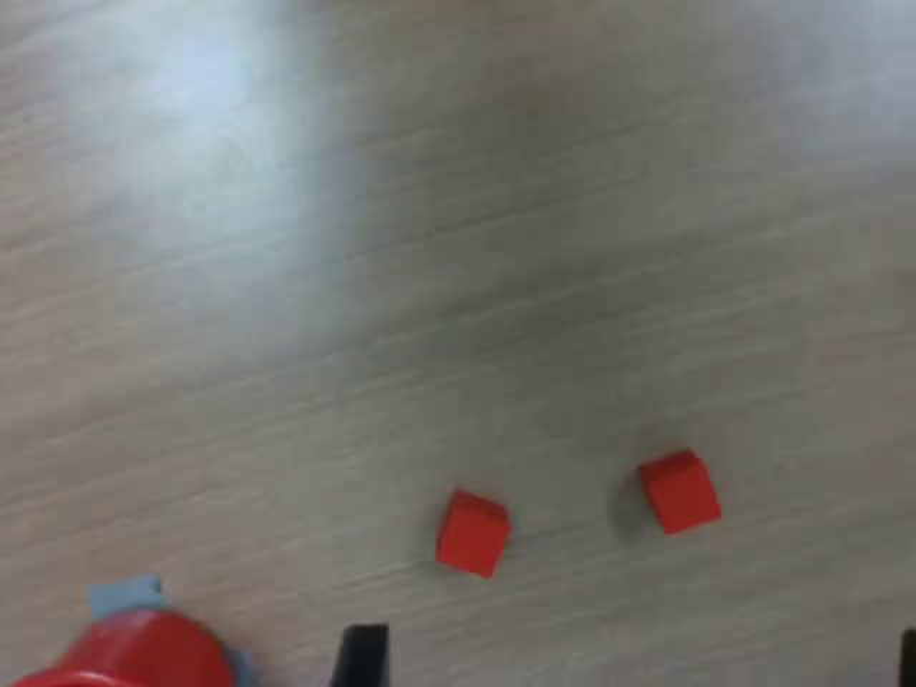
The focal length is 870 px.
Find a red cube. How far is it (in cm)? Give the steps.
Location: (475, 525)
Edge pixels: (461, 568), (486, 499)
Size in the image = sqrt((486 - 461)^2 + (568 - 499)^2) = 73 px
Physical size: about 3.1 cm
Distance from the camera = focal length * physical size / size in the image = 870 * 3.1 / 73 = 36.9 cm
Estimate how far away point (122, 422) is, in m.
0.389
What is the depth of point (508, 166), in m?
0.374
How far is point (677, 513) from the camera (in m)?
0.370
